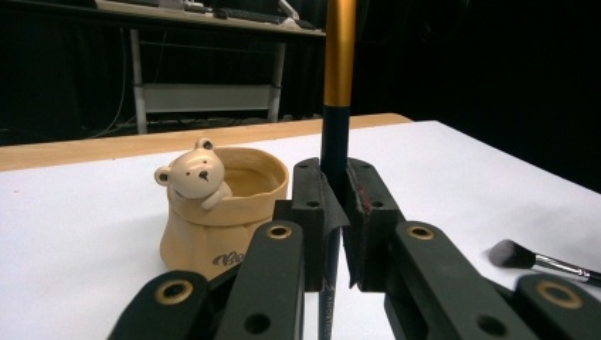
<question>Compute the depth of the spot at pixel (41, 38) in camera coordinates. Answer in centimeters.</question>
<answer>Looks like 116.5cm.</answer>
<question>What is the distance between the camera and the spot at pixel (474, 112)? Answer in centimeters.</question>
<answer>Depth: 119.7cm.</answer>
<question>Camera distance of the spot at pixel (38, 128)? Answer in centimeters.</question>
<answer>130.0cm from the camera.</answer>
